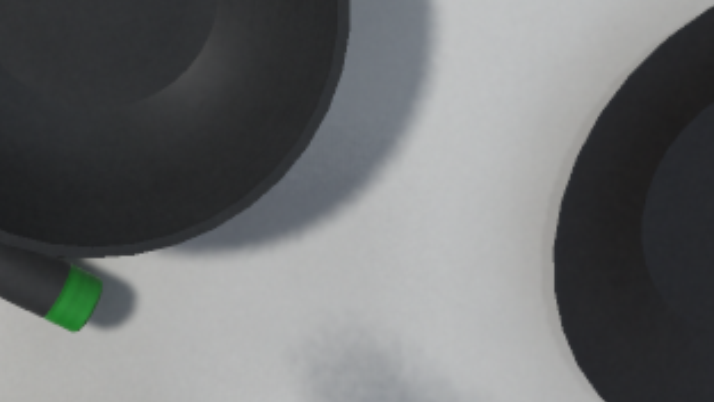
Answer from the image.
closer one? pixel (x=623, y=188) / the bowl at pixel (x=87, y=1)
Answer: The bowl at pixel (x=87, y=1).
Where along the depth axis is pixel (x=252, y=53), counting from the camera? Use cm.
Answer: 30.3 centimeters.
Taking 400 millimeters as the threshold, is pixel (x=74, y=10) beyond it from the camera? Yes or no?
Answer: No.
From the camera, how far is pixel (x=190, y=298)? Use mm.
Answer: 339 millimeters.
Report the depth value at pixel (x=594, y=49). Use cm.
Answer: 33.7 centimeters.
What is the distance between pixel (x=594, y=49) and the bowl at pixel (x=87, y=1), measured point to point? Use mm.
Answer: 143 millimeters.
